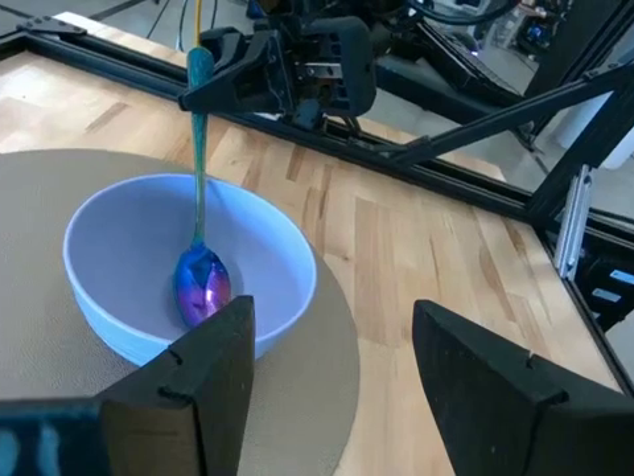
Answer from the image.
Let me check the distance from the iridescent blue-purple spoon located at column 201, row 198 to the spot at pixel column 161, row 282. 2.7 in
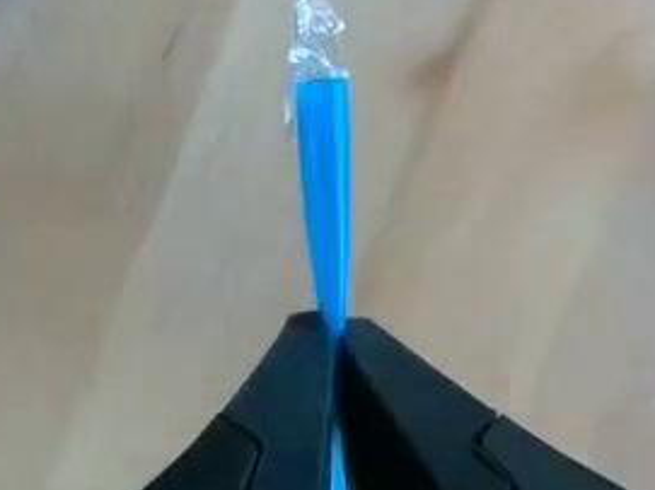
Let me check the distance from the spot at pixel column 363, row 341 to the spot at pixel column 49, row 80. 2.9 in
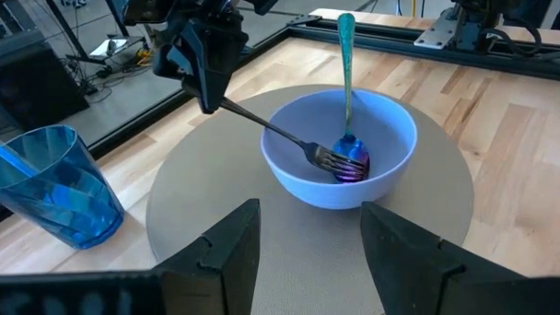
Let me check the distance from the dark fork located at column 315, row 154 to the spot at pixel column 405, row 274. 9.5 in
